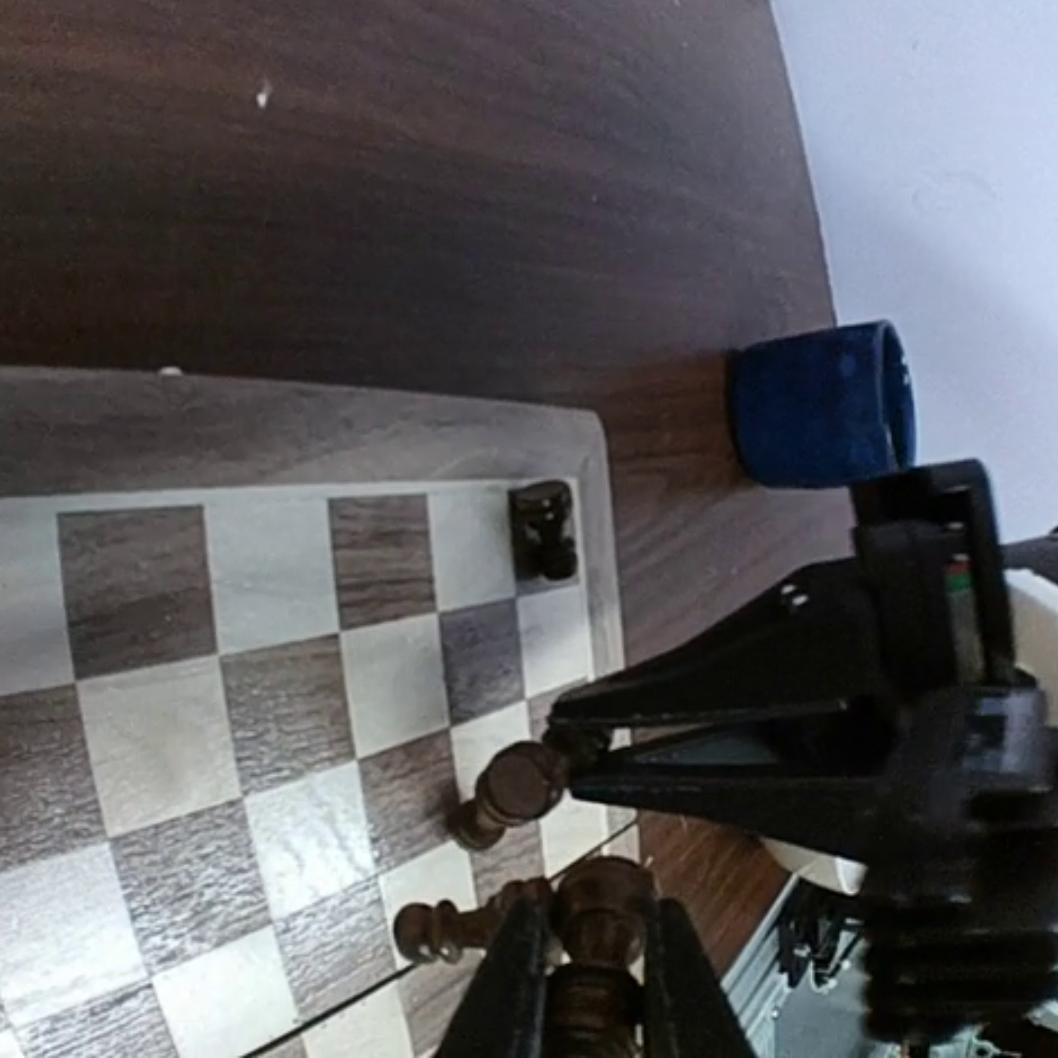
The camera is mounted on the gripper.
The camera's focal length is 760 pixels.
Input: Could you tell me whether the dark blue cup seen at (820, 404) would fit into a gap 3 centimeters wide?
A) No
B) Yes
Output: A) No
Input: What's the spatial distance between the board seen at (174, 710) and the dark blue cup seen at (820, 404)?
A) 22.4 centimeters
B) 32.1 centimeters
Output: B) 32.1 centimeters
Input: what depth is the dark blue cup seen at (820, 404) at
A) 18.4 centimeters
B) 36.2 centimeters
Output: B) 36.2 centimeters
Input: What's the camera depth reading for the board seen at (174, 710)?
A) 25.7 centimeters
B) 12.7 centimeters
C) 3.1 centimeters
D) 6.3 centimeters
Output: B) 12.7 centimeters
